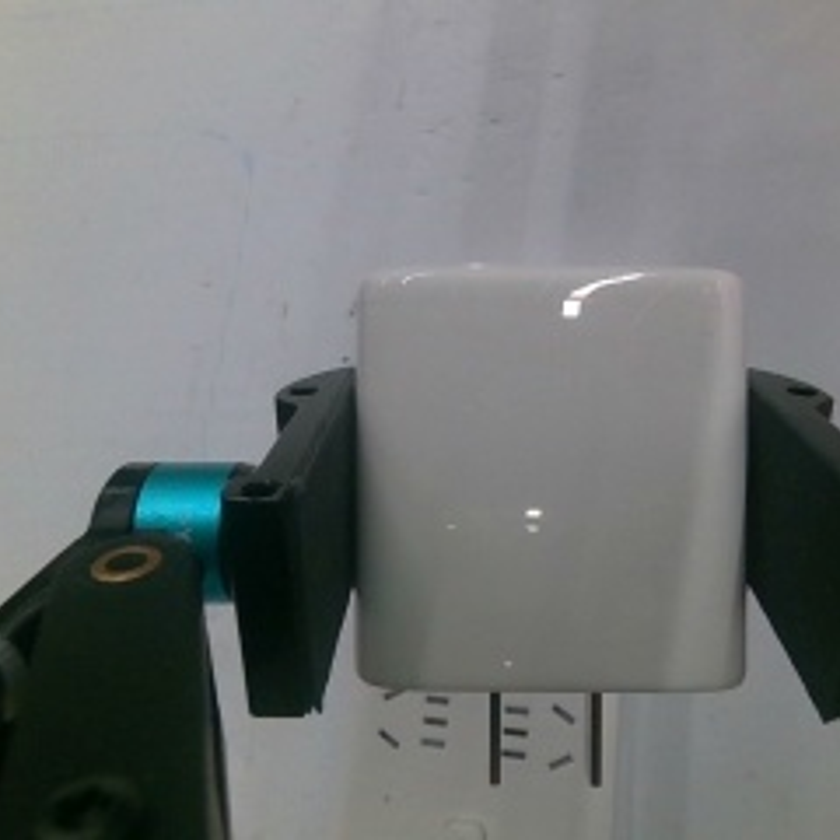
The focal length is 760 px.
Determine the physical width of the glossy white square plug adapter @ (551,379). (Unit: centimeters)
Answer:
Something like 4.7 centimeters.
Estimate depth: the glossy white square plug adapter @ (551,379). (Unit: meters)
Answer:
Roughly 0.094 meters.
